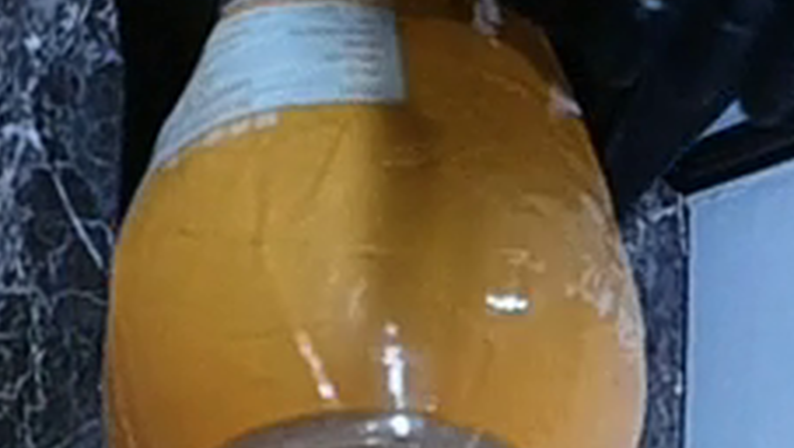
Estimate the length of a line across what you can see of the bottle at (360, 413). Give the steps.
True span ≈ 5.1 cm
Edges: (110, 413), (641, 413)
Span in the image = 641 - 110 = 531 px
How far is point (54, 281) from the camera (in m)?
0.470
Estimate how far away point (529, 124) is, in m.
0.124
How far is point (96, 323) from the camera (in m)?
0.477
